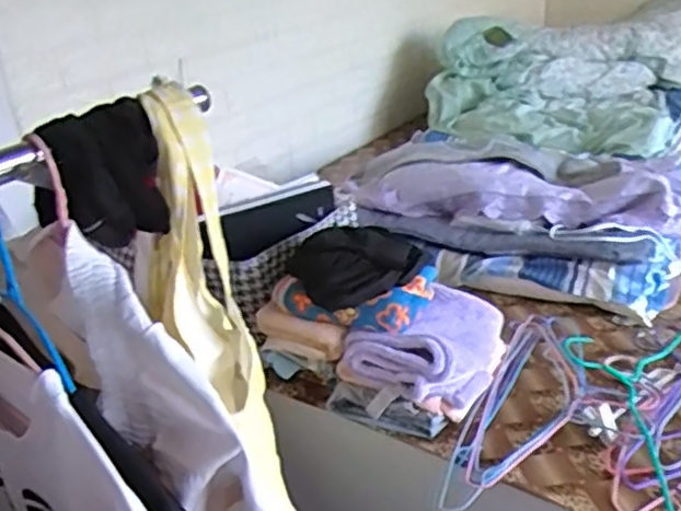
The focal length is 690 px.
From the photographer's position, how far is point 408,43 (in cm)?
199.6

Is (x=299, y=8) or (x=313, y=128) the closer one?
(x=299, y=8)

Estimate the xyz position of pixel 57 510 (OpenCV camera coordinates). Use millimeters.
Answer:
(-248, 224, 611)

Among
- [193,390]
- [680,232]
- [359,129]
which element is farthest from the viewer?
[359,129]

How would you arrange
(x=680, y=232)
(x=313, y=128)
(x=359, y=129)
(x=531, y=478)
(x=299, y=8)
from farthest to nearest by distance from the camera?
(x=359, y=129), (x=313, y=128), (x=299, y=8), (x=680, y=232), (x=531, y=478)

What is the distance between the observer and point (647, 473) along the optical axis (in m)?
0.836

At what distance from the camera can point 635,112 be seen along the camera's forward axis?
1693 millimetres

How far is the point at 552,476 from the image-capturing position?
0.864 m

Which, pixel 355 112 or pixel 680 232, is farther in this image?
pixel 355 112

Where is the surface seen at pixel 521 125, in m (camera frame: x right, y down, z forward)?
(0.464, -0.333, 1.773)

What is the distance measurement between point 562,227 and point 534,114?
657mm

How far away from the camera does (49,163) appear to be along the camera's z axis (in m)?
0.542

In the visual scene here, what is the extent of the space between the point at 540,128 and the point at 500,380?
0.934m

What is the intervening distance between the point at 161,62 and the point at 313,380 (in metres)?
0.730

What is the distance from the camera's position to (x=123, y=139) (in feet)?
1.909

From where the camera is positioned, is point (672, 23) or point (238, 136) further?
point (672, 23)

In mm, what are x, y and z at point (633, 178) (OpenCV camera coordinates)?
(536, -140, 1262)

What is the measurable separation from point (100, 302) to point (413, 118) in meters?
1.735

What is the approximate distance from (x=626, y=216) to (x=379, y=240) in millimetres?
517

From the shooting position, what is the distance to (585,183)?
1312mm

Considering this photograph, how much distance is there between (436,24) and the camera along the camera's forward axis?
6.721ft

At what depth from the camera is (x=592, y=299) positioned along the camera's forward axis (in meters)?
1.169

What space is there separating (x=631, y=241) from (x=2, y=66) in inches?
41.26
